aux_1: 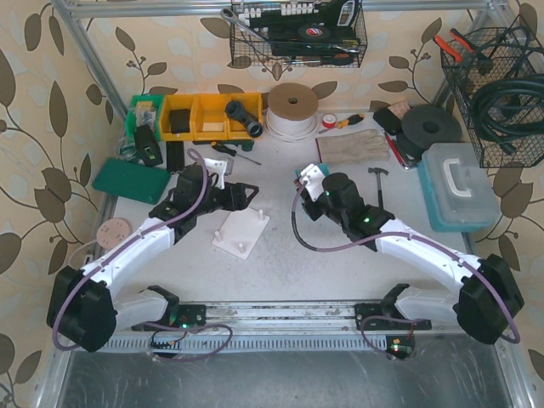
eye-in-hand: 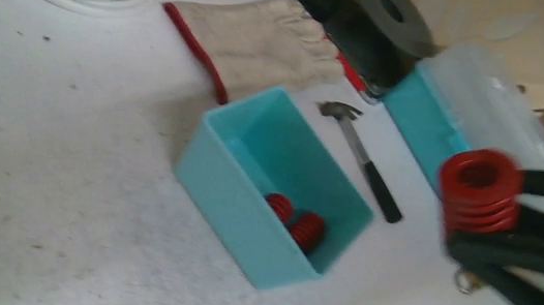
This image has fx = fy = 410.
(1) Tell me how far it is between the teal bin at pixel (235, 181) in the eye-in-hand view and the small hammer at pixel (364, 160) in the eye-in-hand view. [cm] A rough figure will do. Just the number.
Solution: 28
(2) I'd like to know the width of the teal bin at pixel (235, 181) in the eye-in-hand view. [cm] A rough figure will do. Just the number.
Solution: 15
